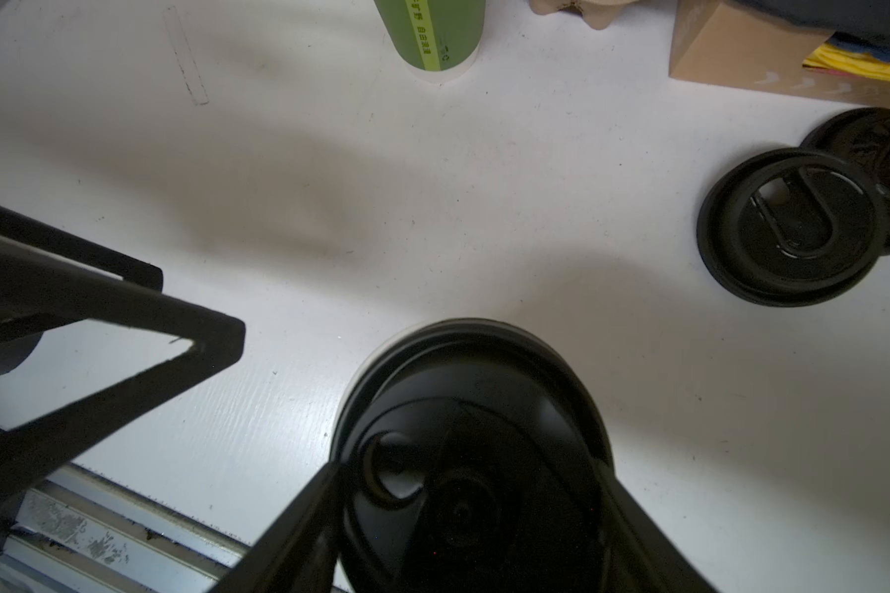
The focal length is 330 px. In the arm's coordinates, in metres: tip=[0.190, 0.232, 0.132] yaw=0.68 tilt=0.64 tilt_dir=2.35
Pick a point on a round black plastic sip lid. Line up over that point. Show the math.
Round black plastic sip lid: pixel (791, 219)
Spot straight below the gripper: (460, 479)
Offset right in the image: about 0.184 m
Offset up in the image: about 0.102 m
Image right, in the arm's axes = (cos(yaw), sin(yaw)) = (cos(0.68), sin(0.68)) = (0.778, 0.629)
Image up, in the arm's axes = (-sin(yaw), cos(yaw)) = (-0.629, 0.778)
Move = offset right * image right + offset up * image up = 0.184 * (0.778, 0.629) + 0.102 * (-0.629, 0.778) = (0.079, 0.195) m
Target = tip + move = (0.190, 0.232) + (0.079, 0.195) = (0.269, 0.427) m
Length of the move = sqrt(0.079^2 + 0.195^2) = 0.210 m
Lined up before the move (within 0.02 m)? 0.210 >= 0.02, so no
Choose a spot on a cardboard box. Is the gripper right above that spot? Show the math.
Cardboard box: pixel (738, 48)
Spot straight below the gripper: (460, 479)
Offset right in the image: about 0.161 m
Offset up in the image: about 0.201 m
Image right, in the arm's axes = (cos(yaw), sin(yaw)) = (cos(0.68), sin(0.68)) = (0.778, 0.629)
Image up, in the arm's axes = (-sin(yaw), cos(yaw)) = (-0.629, 0.778)
Move = offset right * image right + offset up * image up = 0.161 * (0.778, 0.629) + 0.201 * (-0.629, 0.778) = (-0.001, 0.258) m
Target = tip + move = (0.190, 0.232) + (-0.001, 0.258) = (0.189, 0.490) m
Length of the move = sqrt((-0.001)^2 + 0.258^2) = 0.258 m
Lined up (within 0.02 m)? 0.258 >= 0.02, so no
